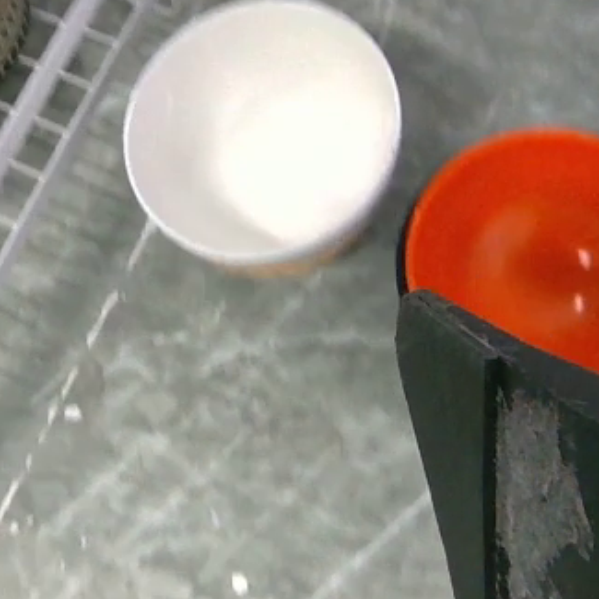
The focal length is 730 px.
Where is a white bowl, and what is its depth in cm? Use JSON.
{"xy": [264, 133], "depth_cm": 35.0}
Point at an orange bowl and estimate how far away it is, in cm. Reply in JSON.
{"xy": [555, 253], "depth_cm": 31.2}
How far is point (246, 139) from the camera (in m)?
0.352
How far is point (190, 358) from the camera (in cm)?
36.2
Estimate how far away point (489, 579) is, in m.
0.105
